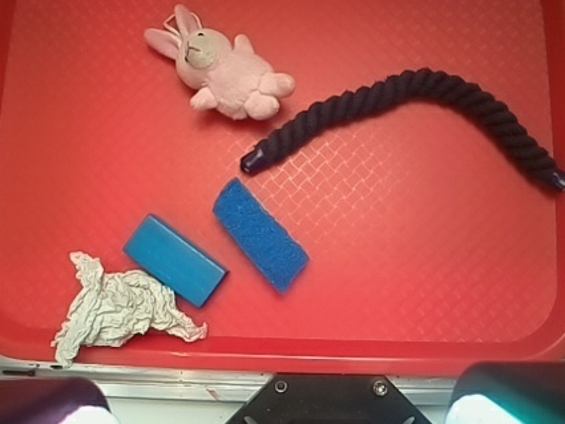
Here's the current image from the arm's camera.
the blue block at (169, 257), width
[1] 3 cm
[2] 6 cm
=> 1
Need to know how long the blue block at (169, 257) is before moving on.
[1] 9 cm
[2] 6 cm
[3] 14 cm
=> 2
